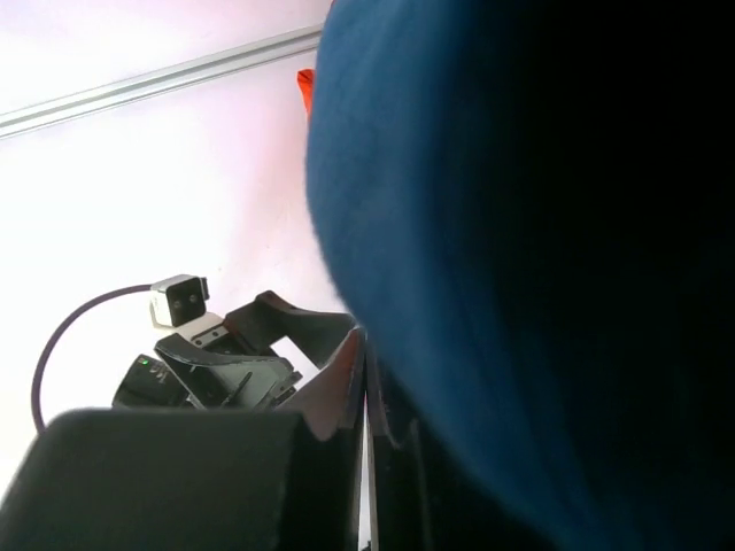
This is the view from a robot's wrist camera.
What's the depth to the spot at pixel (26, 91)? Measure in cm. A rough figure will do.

71 cm

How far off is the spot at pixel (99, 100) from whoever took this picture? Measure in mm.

741 mm

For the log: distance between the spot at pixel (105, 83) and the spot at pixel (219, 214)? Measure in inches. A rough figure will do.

11 in

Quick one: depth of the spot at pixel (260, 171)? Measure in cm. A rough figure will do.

78 cm

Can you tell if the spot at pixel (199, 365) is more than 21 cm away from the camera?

yes

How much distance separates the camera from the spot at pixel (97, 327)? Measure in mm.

815 mm

